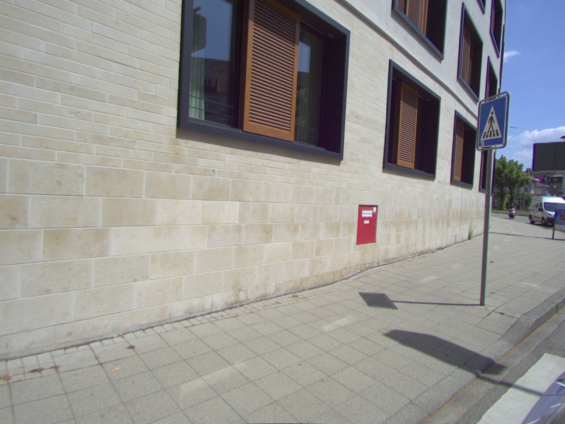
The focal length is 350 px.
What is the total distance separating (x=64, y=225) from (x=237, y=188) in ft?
6.26

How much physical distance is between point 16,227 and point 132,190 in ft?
3.18

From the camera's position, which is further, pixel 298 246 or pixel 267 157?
pixel 298 246

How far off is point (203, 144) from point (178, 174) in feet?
1.45

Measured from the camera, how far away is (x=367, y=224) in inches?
261

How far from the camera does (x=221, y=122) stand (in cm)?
434

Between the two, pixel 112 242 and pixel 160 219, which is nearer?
pixel 112 242

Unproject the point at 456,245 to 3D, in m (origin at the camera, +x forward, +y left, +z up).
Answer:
(10.43, -5.18, -0.95)

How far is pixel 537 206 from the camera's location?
93.6 feet

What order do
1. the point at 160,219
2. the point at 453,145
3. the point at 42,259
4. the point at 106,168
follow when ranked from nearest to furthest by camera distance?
the point at 42,259
the point at 106,168
the point at 160,219
the point at 453,145

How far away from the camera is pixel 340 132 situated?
5759 millimetres

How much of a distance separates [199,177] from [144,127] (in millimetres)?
786

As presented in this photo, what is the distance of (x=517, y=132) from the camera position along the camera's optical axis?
442cm

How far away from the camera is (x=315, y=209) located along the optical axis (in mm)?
5477

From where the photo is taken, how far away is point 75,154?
3046 mm

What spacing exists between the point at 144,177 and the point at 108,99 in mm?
761

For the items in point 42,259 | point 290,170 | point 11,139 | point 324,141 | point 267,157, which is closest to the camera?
point 11,139

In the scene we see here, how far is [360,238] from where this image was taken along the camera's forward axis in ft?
21.3

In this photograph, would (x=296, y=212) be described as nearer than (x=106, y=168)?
No

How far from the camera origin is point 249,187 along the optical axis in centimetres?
448

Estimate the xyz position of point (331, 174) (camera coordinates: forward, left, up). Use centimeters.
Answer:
(570, -80, 60)

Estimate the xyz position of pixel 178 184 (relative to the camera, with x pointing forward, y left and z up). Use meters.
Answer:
(3.78, 1.12, 0.28)

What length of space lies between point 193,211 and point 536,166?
17240 mm
